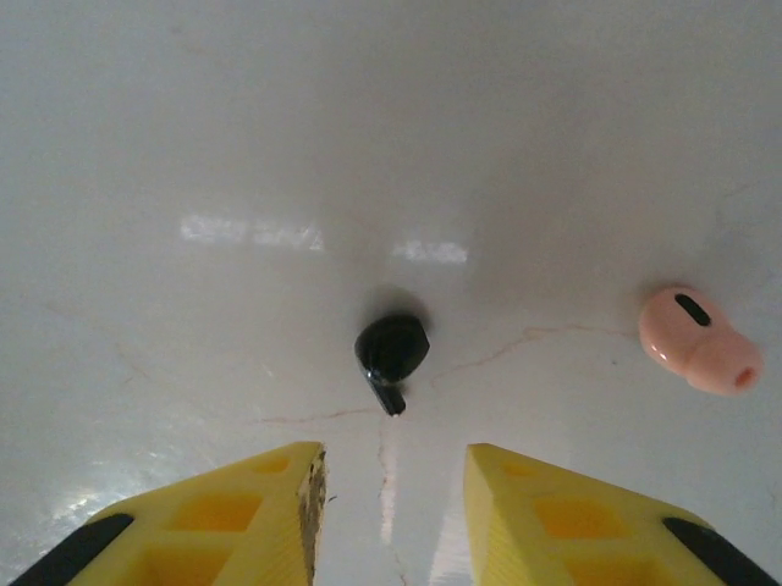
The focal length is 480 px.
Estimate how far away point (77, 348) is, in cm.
13.2
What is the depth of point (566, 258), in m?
0.097
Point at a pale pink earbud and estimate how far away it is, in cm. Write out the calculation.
Pixel: (697, 340)
Endpoints: (673, 372), (723, 314)
Size in the image = √((723 - 673)² + (372 - 314)²) = 77 px
Physical size ≈ 1.4 cm
Distance = focal length · physical size / size in the image = 480 · 1.4 / 77 = 8.7 cm
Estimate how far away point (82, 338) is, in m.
0.129
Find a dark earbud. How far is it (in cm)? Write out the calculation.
Pixel: (391, 348)
Endpoints: (365, 378), (429, 345)
Size in the image = √((429 - 365)² + (378 - 345)²) = 72 px
Physical size ≈ 1.6 cm
Distance = focal length · physical size / size in the image = 480 · 1.6 / 72 = 10.7 cm
